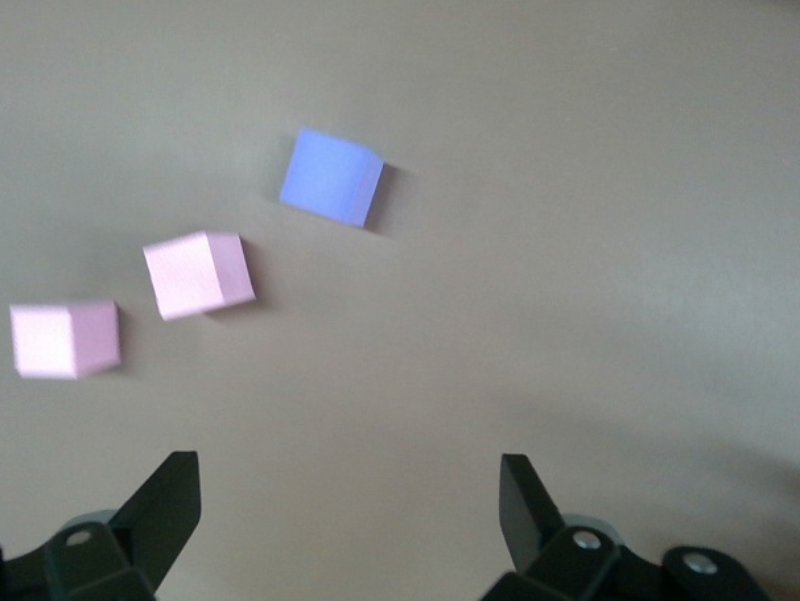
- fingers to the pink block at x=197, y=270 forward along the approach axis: 10.5 in
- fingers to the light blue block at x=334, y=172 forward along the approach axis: 9.8 in
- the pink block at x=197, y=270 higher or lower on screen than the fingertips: higher
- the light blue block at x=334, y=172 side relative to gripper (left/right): left
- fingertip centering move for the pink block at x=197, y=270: 5.7 in left, 2.2 in up
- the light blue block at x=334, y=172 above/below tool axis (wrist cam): 5.2 in up
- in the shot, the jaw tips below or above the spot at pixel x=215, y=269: below
